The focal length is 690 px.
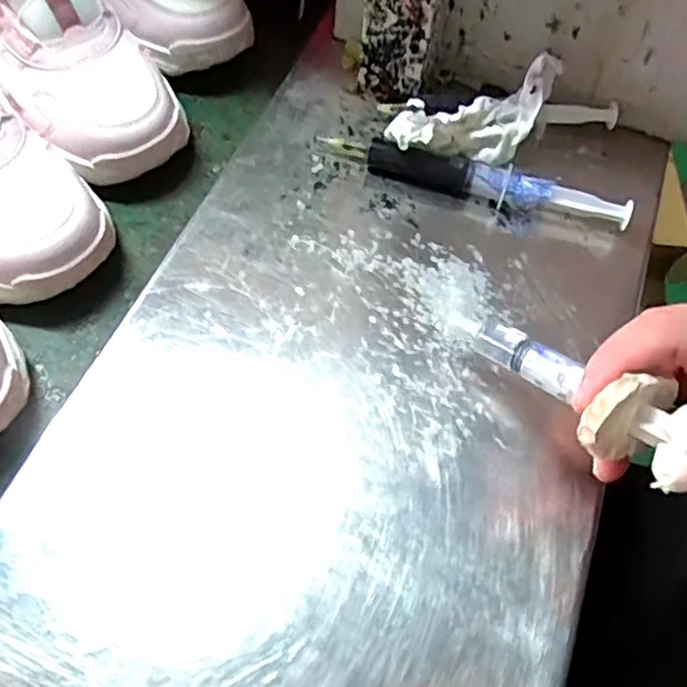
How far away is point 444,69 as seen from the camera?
438 mm

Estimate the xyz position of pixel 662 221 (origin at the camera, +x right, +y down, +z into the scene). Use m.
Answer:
(0.553, -0.212, 1.194)

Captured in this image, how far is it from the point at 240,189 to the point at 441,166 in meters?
0.112

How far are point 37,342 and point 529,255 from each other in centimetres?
26.5

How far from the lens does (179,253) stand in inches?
14.08

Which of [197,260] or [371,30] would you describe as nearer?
[197,260]

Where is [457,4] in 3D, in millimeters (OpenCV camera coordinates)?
(67, -199, 405)

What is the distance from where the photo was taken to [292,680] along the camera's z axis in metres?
0.258

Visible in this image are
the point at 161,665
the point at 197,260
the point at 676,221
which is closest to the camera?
the point at 161,665

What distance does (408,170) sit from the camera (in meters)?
0.387

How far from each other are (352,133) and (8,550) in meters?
0.288

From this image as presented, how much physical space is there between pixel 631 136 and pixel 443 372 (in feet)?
0.710

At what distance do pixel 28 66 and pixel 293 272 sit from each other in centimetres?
19.8

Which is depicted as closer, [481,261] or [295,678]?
[295,678]

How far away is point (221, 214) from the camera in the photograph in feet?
1.216

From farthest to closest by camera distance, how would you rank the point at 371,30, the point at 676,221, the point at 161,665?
the point at 676,221 > the point at 371,30 > the point at 161,665

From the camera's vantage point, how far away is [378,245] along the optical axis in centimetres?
36.8

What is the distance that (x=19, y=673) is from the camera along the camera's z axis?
0.253 metres

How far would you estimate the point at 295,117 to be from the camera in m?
0.415

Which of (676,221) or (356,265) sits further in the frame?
(676,221)

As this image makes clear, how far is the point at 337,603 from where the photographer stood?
27.2 centimetres

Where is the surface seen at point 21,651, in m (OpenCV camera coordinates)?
(-0.120, 0.115, 0.257)

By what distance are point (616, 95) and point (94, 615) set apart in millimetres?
395
